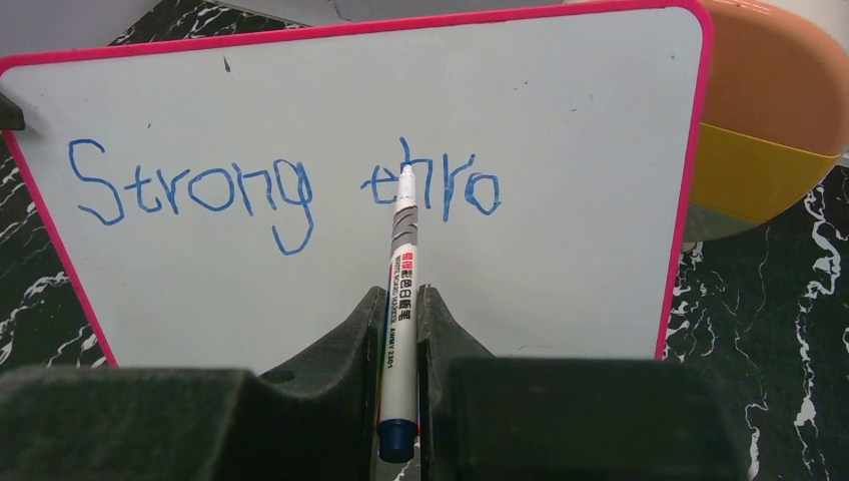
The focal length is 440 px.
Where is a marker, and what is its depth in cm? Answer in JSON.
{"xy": [398, 373], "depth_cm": 11.3}
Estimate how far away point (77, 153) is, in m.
0.26
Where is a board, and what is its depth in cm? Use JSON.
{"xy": [213, 150], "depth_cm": 26.2}
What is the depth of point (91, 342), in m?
0.43
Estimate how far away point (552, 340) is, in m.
0.32
